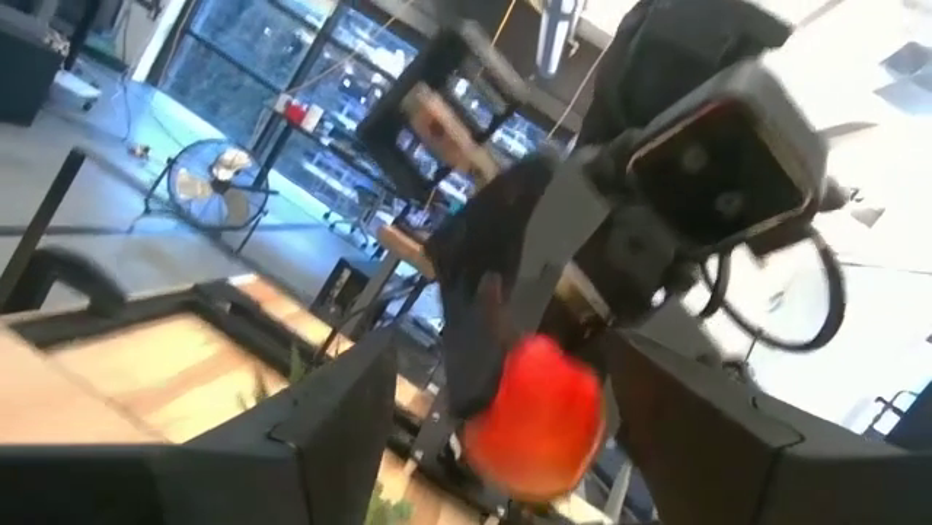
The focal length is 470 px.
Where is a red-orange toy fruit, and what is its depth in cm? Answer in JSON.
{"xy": [532, 439], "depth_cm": 8.8}
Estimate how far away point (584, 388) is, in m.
0.09
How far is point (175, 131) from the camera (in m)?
3.93
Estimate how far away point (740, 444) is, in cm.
6.4
